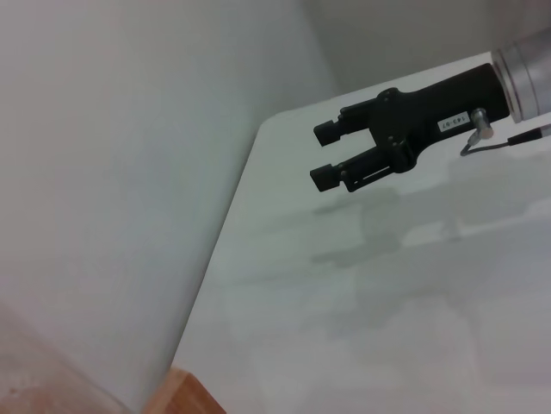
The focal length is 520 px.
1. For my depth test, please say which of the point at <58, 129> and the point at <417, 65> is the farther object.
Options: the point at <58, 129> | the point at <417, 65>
the point at <417, 65>
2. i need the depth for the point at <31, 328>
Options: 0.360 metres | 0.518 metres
0.360 metres
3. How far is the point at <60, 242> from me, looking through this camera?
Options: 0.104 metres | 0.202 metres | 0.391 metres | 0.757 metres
0.391 metres
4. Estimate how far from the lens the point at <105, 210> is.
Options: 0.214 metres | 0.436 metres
0.436 metres
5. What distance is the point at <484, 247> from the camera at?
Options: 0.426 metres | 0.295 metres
0.426 metres
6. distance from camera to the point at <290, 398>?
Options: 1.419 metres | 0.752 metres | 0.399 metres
0.399 metres
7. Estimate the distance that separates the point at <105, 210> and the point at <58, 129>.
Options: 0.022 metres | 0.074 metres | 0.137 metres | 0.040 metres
0.074 metres
